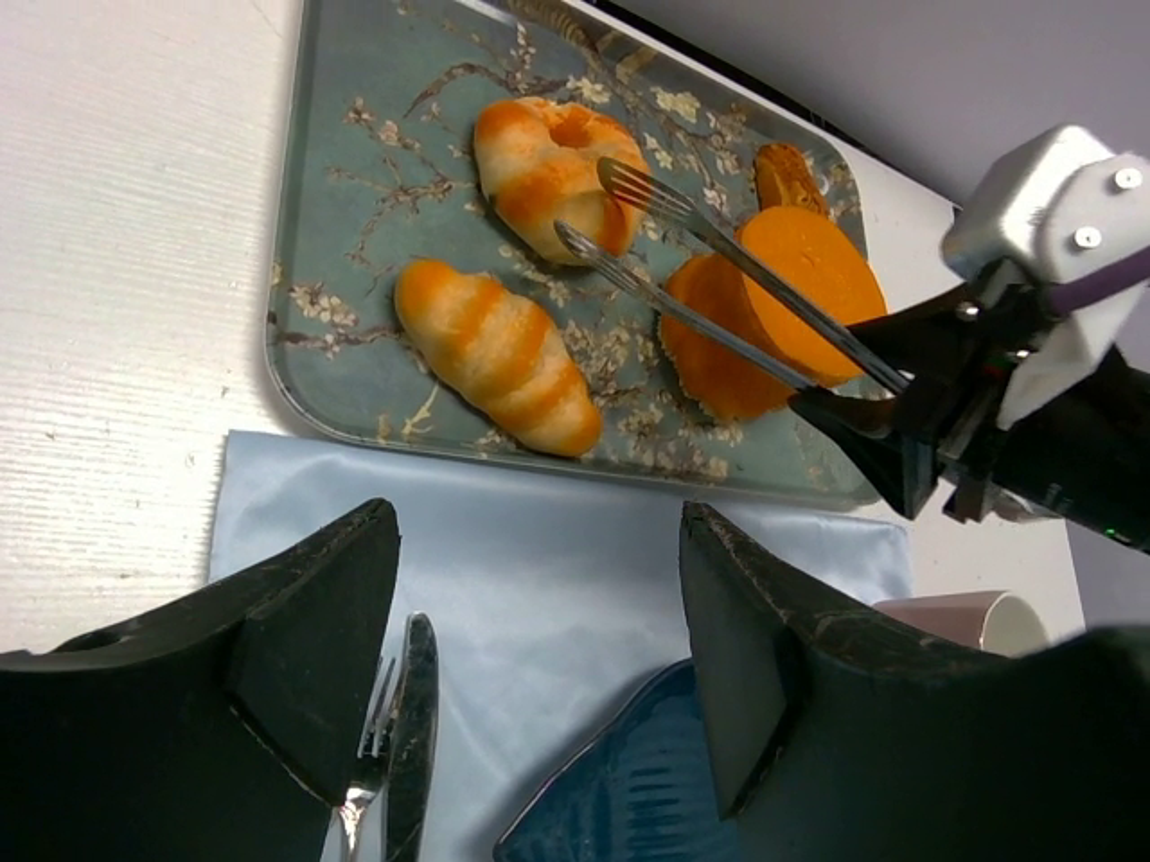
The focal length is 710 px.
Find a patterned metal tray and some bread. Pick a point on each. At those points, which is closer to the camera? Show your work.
Patterned metal tray: pixel (398, 76), depth ≈ 38.8 cm
Bread: pixel (489, 342), depth ≈ 34.1 cm
Depths: 34.1 < 38.8
Closer to the camera: bread
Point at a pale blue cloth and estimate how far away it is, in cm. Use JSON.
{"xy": [545, 575], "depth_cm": 36.9}
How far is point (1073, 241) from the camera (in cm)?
18.0
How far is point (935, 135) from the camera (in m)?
0.650
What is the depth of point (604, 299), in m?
0.430
